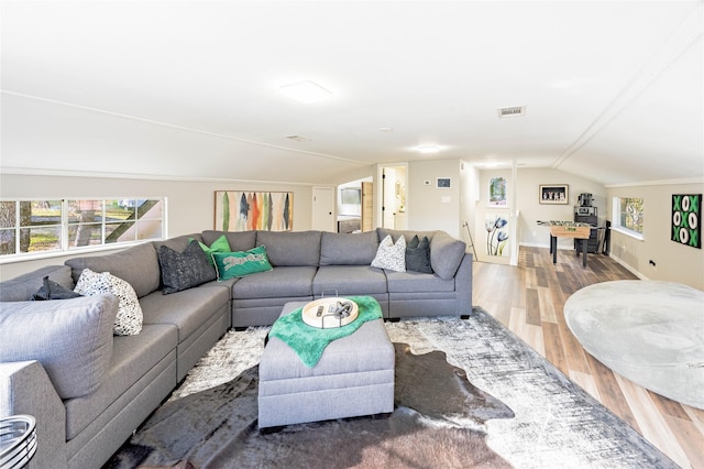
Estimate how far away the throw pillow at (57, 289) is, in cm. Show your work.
Edges: (32, 295), (81, 295)
Real size ~ 27.8 cm
Apparent size = 81 - 32 = 49 px
Focal length ~ 330 px
Depth = focal length * real size / apparent size = 330 * 27.8 / 49 = 187.2 cm
